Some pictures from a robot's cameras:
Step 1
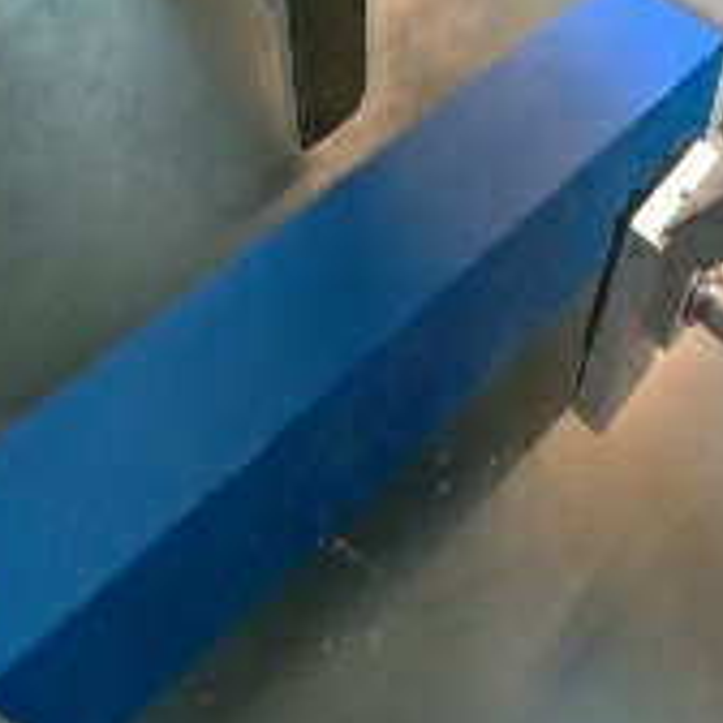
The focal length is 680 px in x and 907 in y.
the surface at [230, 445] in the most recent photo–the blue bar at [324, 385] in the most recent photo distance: 20 mm
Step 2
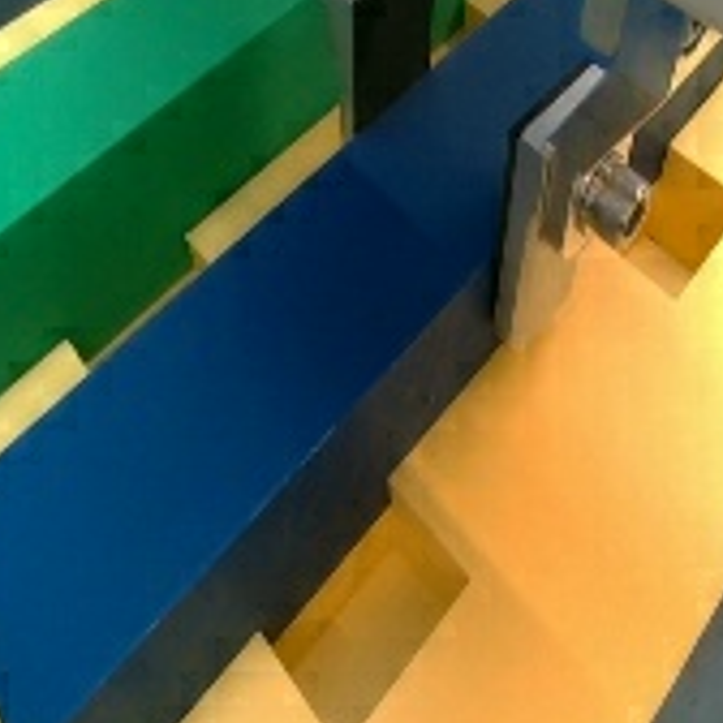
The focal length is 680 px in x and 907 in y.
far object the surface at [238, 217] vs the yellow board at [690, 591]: the surface at [238, 217]
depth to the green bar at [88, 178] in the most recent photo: 147 mm
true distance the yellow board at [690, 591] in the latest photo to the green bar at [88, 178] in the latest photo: 136 mm
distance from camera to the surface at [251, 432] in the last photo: 104 mm
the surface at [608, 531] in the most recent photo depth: 126 mm
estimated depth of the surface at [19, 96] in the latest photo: 156 mm
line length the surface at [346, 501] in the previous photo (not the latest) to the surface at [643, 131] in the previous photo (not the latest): 100 mm
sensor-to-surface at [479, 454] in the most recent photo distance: 136 mm
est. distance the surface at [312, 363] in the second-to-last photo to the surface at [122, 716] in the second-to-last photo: 68 mm
